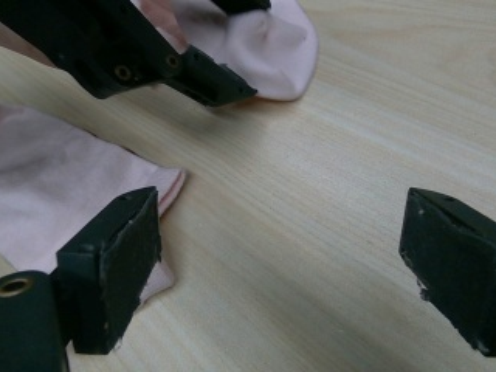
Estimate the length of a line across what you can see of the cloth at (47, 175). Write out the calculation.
Actual span ≈ 8.6 cm
Opposite edges: (12, 263), (69, 124)
Apparent span = √((69 − 12)² + (263 − 124)²) = 150 px
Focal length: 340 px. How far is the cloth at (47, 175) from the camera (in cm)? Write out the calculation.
Depth = focal length × actual span / apparent span = 340 × 8.6 / 150 = 19.5 cm
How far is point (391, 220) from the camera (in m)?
0.132
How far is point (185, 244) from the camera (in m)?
0.151
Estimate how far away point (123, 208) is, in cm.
8.2
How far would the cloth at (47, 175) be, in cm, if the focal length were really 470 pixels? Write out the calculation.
Depth = focal length × actual span / apparent span = 470 × 8.6 / 150 = 26.9 cm
